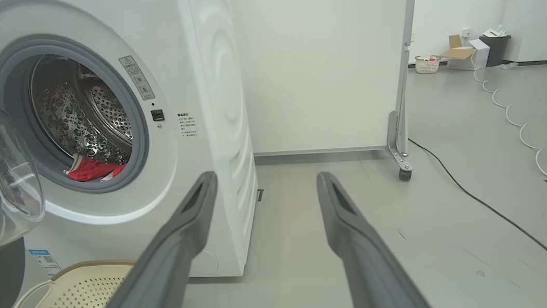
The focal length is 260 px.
Given the spot at pixel (504, 94) and the spot at pixel (500, 30), the farther one from the lens is the spot at pixel (500, 30).
When the spot at pixel (4, 75) and the spot at pixel (39, 203) are compared by camera distance, the farther is the spot at pixel (4, 75).
Checking the spot at pixel (256, 232) against the spot at pixel (431, 54), the one with less depth is the spot at pixel (256, 232).
The Euclidean distance from the spot at pixel (504, 94) to the spot at pixel (431, 54) measures one hundred nine centimetres.
The distance of the spot at pixel (39, 203) from the spot at pixel (256, 232) is about fifty-six centimetres.
The range from the camera to the spot at pixel (469, 127) is one hundred forty-one centimetres.
The spot at pixel (500, 30) lies at a distance from the spot at pixel (4, 75) of about three hundred forty-three centimetres.
